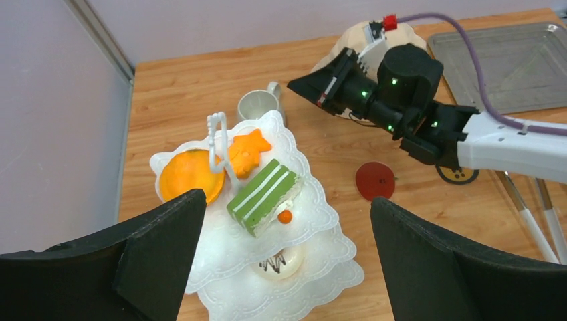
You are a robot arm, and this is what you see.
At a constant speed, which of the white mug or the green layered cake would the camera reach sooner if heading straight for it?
the green layered cake
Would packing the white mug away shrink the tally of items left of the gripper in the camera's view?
yes
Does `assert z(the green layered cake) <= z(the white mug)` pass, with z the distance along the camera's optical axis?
yes
